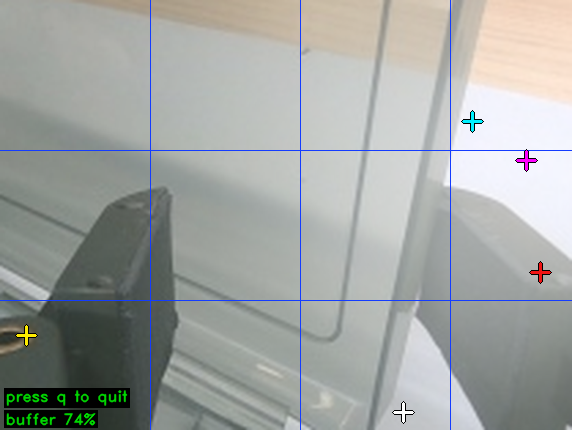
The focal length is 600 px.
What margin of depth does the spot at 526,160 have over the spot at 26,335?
Around 109 millimetres, I think.
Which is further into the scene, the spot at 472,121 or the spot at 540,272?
The spot at 472,121 is farther.
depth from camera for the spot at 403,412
Somewhere near 153 millimetres.
